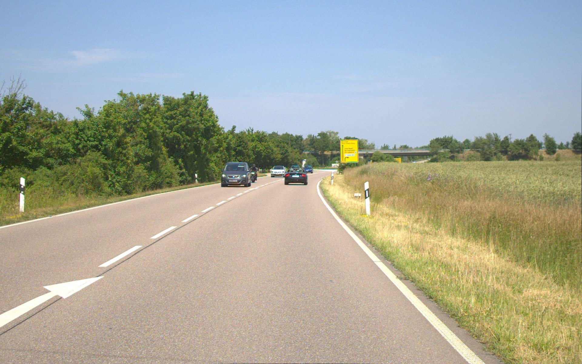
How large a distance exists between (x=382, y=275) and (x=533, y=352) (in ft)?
20.5

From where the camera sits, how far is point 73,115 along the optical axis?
55.4m

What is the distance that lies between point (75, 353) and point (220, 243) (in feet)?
37.0

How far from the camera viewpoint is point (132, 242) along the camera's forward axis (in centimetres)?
1929

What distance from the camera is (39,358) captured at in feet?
26.2

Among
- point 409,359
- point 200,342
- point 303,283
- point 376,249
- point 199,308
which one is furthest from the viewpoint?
point 376,249

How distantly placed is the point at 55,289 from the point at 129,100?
54229mm

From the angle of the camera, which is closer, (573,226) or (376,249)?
(573,226)

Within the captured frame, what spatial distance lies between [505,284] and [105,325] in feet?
18.9

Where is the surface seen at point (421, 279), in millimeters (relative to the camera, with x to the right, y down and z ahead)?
(1720, 1304, 13453)

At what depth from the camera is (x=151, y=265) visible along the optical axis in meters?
15.4

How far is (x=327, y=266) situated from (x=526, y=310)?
532 centimetres

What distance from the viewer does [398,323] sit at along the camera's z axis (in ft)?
32.8

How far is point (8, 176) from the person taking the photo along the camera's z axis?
42.9m

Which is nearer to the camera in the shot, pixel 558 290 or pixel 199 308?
pixel 199 308

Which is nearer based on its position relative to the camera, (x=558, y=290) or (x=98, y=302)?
(x=98, y=302)

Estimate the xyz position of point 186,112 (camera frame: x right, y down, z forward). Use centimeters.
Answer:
(-775, -494, 7841)

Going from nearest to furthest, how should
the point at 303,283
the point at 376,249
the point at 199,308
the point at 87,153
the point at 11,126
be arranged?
1. the point at 199,308
2. the point at 303,283
3. the point at 376,249
4. the point at 11,126
5. the point at 87,153

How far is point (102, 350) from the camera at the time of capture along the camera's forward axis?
8.46m

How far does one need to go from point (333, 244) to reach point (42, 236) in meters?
5.99

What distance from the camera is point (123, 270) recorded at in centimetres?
1457

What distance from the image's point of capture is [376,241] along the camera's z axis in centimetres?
2028

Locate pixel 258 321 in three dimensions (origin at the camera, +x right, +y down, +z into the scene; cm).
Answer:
(-30, 138, 1003)
